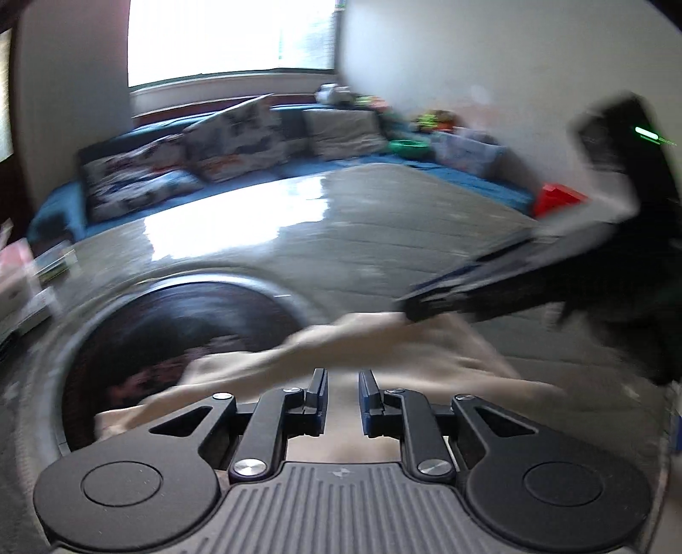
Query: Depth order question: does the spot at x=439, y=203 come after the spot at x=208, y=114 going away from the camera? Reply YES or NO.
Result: NO
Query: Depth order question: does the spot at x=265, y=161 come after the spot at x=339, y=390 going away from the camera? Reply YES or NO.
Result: YES
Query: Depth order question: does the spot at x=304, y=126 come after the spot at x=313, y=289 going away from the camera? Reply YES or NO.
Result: YES
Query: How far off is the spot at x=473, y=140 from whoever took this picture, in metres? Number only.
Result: 1.75
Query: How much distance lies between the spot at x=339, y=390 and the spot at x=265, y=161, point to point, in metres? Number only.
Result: 1.88
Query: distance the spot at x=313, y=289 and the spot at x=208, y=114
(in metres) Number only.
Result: 1.98
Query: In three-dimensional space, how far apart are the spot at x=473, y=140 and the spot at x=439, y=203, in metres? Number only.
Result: 1.65
